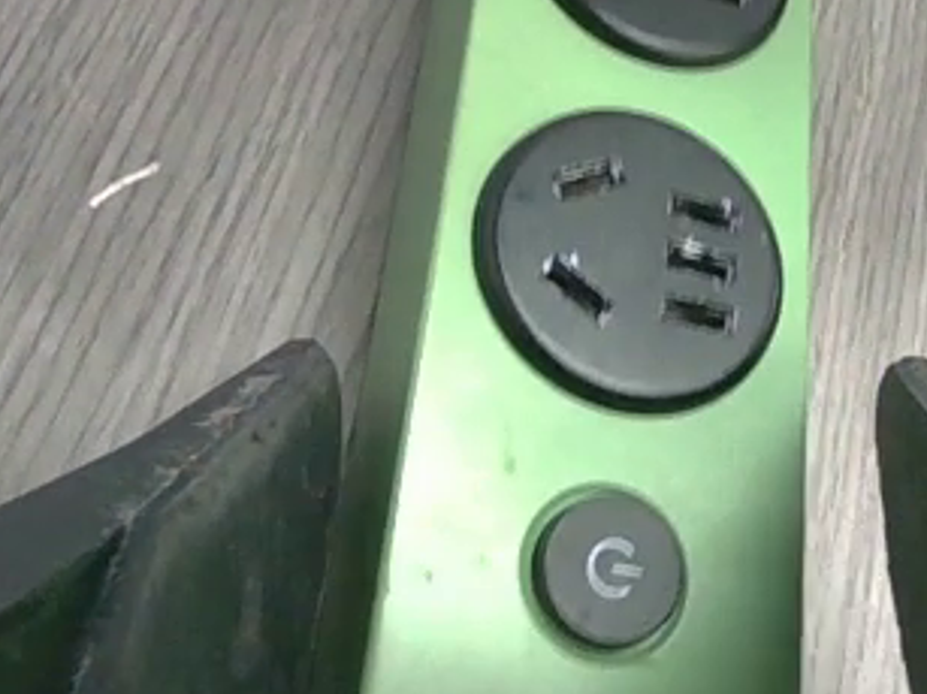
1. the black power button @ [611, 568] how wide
The span of the black power button @ [611, 568] from edge to edge is 0.6 inches.
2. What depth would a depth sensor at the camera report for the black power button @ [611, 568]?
From where the picture was taken, the black power button @ [611, 568] is about 5.2 inches away.
